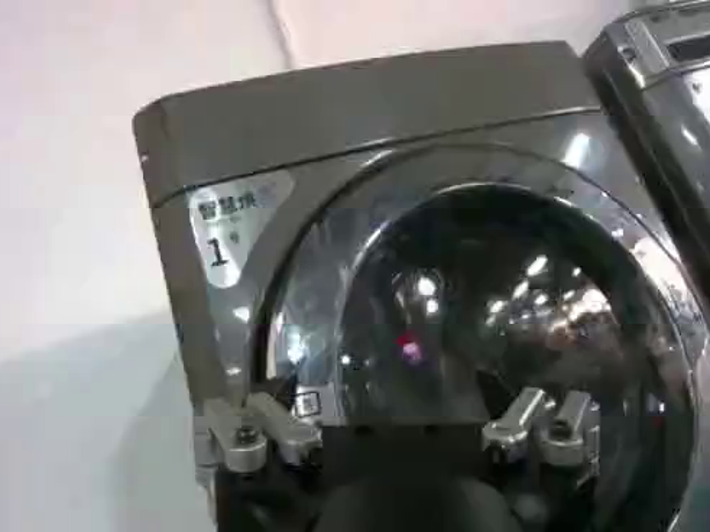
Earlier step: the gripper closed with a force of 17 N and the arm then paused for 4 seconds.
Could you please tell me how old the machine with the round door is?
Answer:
I'm afraid the photo can't show how old the machine is.
Depth estimate for the point at 171,240, please. (in inches)
Answer:
20.8
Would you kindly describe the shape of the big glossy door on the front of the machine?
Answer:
The door is round and bulges outward like a dome.
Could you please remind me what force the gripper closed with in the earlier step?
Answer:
It was 17 N.
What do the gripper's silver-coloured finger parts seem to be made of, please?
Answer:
Metal, it seems.
